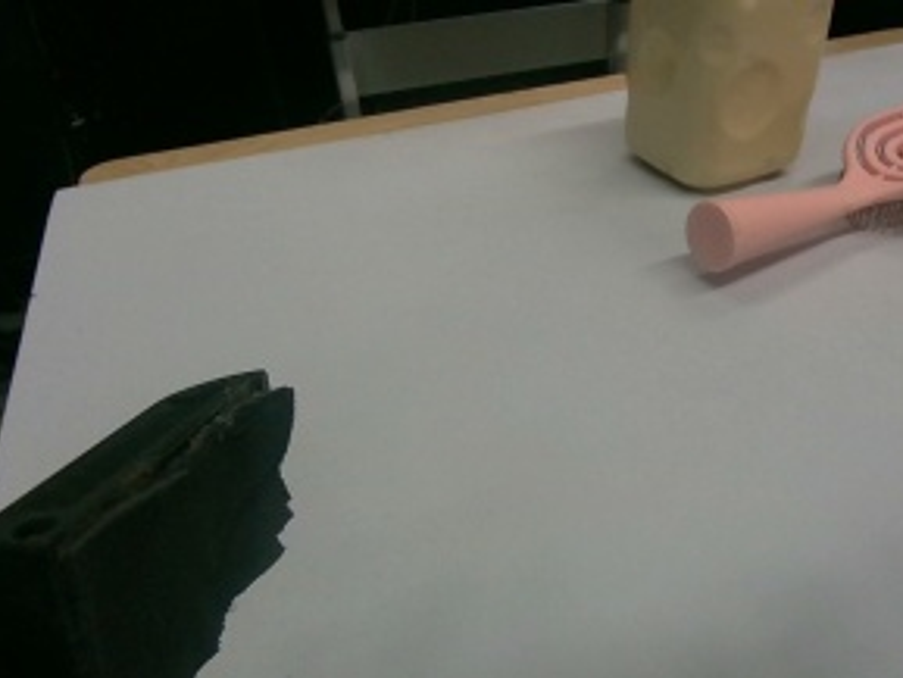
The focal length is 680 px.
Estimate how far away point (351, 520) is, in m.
0.21
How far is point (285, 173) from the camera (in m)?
0.41
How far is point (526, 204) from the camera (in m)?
0.37
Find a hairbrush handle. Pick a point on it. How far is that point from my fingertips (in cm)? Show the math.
Where the fingertips would meet: pixel (607, 420), depth ~ 11.4 cm
Hairbrush handle: pixel (745, 226), depth ~ 28.3 cm
Forward = object depth - fingertip depth = 28.3 - 11.4 = 16.9 cm
Right of the fingertips ~ 7.2 cm
Down from the fingertips ~ -7.0 cm
Straight-line distance = sqrt(forward**2 + right**2 + down**2) = sqrt(16.9**2 + 7.2**2 + (-7.0)**2) = 19.7 cm
